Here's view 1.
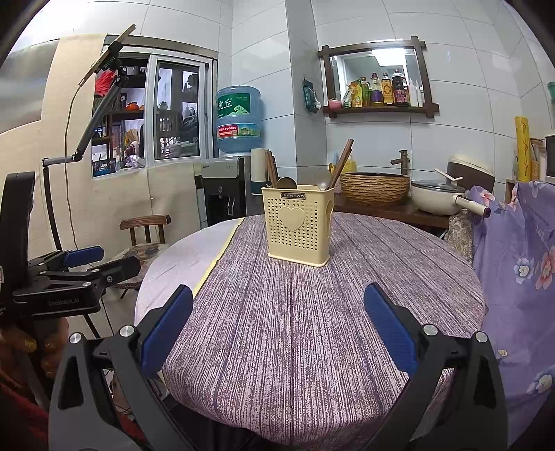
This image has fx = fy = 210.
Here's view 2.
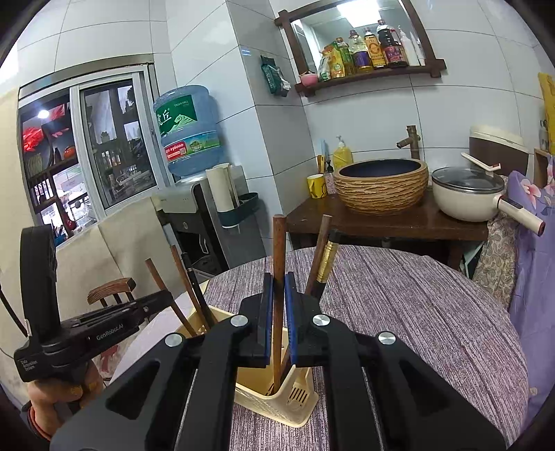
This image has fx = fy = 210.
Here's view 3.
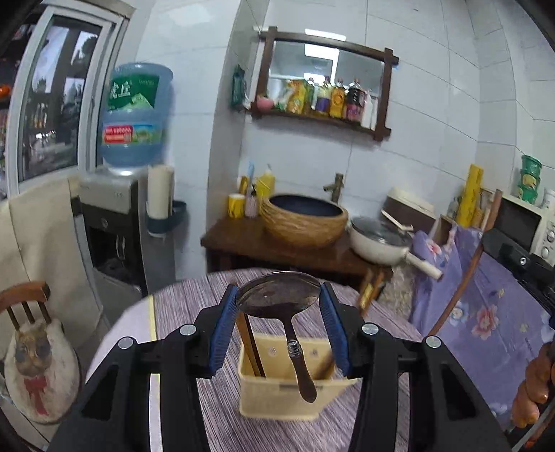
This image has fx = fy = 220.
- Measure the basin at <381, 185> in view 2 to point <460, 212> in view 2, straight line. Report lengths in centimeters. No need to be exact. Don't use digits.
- Twenty-seven centimetres
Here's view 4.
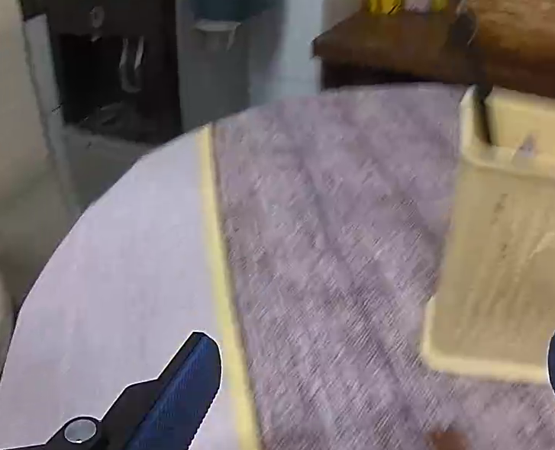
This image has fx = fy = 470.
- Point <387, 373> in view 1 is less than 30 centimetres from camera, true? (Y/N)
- Y
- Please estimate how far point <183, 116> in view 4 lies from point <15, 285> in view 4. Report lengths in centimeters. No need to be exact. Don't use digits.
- Fifty-two centimetres
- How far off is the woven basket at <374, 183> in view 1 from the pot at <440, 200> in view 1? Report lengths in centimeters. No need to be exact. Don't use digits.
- Thirty-one centimetres
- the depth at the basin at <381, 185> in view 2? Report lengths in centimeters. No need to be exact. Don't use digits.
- Sixty centimetres
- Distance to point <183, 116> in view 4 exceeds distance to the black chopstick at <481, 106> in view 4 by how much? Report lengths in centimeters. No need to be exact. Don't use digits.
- Fifty-nine centimetres
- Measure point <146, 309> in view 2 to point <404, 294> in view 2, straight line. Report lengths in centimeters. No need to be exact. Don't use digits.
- Forty-two centimetres
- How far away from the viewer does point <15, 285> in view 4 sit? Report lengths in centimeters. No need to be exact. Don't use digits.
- Eighty-nine centimetres
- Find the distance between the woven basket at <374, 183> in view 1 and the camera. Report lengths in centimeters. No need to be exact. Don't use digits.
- Eighty-eight centimetres
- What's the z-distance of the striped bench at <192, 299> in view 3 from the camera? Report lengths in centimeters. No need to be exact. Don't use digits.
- Fifty centimetres
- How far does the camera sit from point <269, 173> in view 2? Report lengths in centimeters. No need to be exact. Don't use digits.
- Eighty-six centimetres
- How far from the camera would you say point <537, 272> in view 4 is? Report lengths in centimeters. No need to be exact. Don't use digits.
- Twenty centimetres
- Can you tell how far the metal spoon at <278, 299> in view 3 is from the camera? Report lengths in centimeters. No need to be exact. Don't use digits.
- Eleven centimetres
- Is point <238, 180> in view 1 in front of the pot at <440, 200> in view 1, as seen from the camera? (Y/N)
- N
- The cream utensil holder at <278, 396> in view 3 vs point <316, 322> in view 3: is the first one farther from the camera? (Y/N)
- N
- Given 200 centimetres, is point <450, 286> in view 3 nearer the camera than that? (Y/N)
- Y
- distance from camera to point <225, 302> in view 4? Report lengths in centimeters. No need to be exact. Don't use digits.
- Thirty-two centimetres
